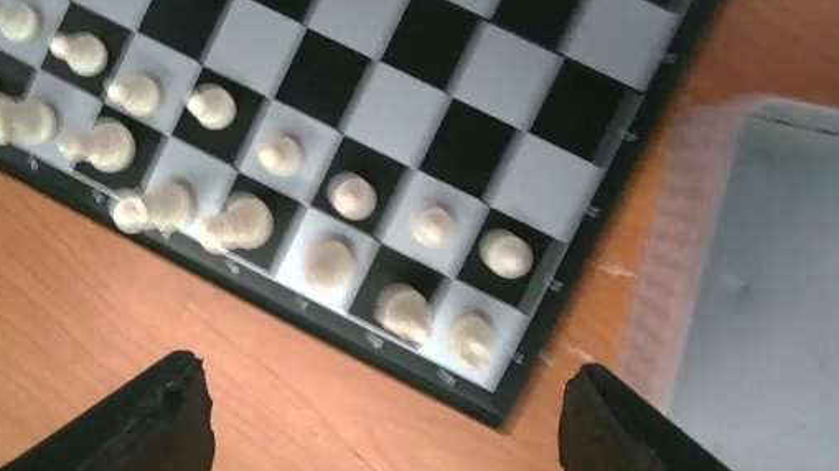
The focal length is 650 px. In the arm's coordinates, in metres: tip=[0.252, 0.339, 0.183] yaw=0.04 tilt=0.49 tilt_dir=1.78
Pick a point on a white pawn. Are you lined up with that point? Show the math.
White pawn: pixel (15, 20)
Spot straight below the gripper: (431, 251)
Error right in the image ≈ -0.164 m
Error up in the image ≈ 0.094 m
Image right, in the arm's axes = (cos(yaw), sin(yaw)) = (cos(0.04), sin(0.04)) = (0.999, 0.040)
Image up, in the arm's axes = (-sin(yaw), cos(yaw)) = (-0.040, 0.999)
Move = error right · image right + error up · image up = -0.164 · (0.999, 0.040) + 0.094 · (-0.040, 0.999) = (-0.168, 0.087) m
Target = tip + move = (0.252, 0.339) + (-0.168, 0.087) = (0.084, 0.426) m
Length of the move = √((-0.168)² + 0.087²) = 0.189 m
Lined up (within 0.02 m)? 0.189 ≥ 0.02, so no
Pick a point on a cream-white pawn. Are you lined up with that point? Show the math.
Cream-white pawn: pixel (107, 145)
Spot straight below the gripper: (431, 251)
Error right in the image ≈ -0.126 m
Error up in the image ≈ 0.042 m
Image right, in the arm's axes = (cos(yaw), sin(yaw)) = (cos(0.04), sin(0.04)) = (0.999, 0.040)
Image up, in the arm's axes = (-sin(yaw), cos(yaw)) = (-0.040, 0.999)
Move = error right · image right + error up · image up = -0.126 · (0.999, 0.040) + 0.042 · (-0.040, 0.999) = (-0.128, 0.037) m
Target = tip + move = (0.252, 0.339) + (-0.128, 0.037) = (0.124, 0.376) m
Length of the move = √((-0.128)² + 0.037²) = 0.133 m
Lined up (within 0.02 m)? 0.133 ≥ 0.02, so no
